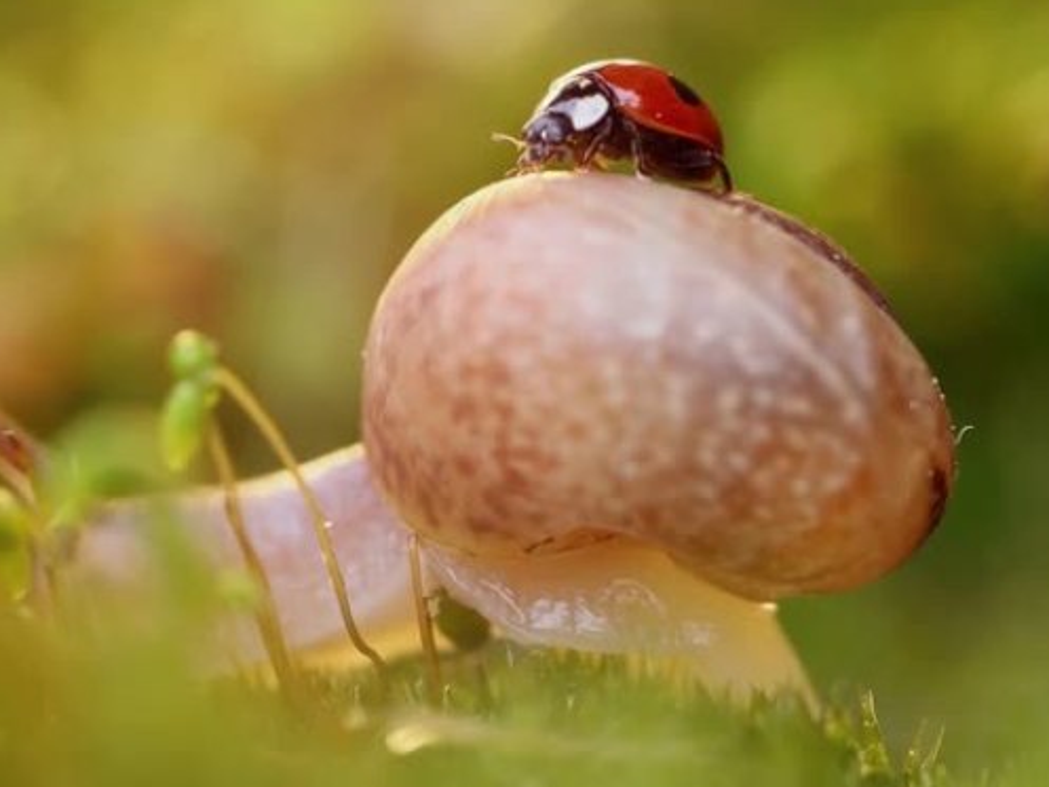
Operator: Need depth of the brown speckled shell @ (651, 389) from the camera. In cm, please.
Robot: 11.0
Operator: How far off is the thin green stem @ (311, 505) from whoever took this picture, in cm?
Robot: 11.2
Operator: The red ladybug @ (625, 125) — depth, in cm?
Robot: 12.3
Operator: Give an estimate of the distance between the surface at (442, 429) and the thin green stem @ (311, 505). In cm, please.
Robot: 0.5
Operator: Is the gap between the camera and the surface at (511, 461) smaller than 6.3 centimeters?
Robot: nope
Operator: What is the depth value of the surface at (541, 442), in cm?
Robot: 11.2
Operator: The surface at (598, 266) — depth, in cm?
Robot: 11.1
